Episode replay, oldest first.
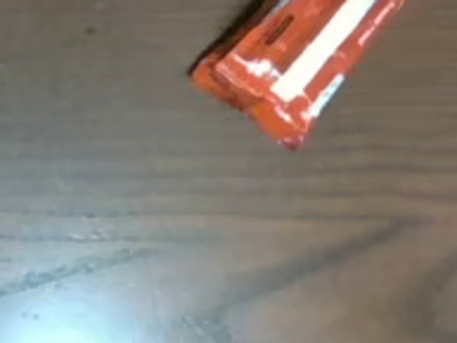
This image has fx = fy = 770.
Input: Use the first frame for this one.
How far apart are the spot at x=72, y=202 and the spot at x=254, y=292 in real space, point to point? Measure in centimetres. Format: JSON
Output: {"result_cm": 8.7}
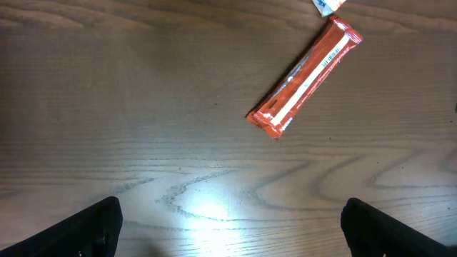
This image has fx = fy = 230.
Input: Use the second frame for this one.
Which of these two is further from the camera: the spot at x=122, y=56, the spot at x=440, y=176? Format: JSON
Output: {"result": "spot at x=440, y=176"}
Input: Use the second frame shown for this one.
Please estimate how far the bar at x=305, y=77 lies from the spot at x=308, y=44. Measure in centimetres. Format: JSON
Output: {"result_cm": 5.3}
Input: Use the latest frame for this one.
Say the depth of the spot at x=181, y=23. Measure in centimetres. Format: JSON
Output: {"result_cm": 27.6}
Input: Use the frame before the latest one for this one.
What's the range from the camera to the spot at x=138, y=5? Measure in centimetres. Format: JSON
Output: {"result_cm": 29.2}
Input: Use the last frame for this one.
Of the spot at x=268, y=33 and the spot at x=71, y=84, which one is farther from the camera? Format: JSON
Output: {"result": "spot at x=268, y=33"}
